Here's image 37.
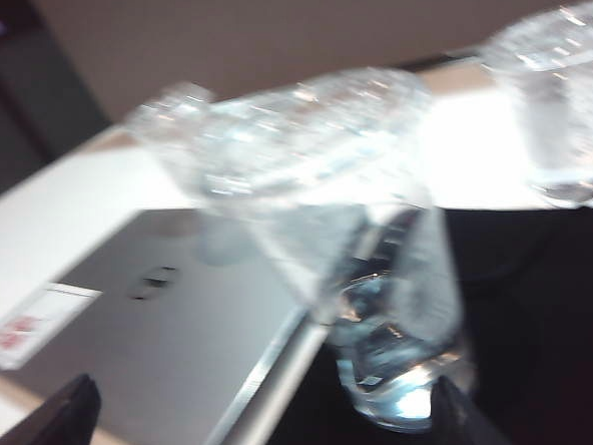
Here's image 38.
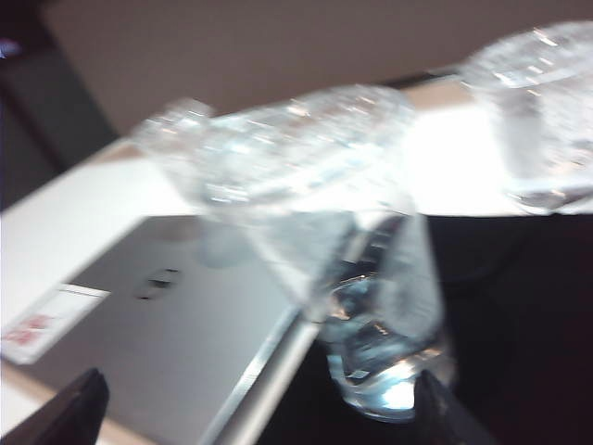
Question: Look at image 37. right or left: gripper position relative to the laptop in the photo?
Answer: Right

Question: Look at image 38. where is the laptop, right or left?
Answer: Left

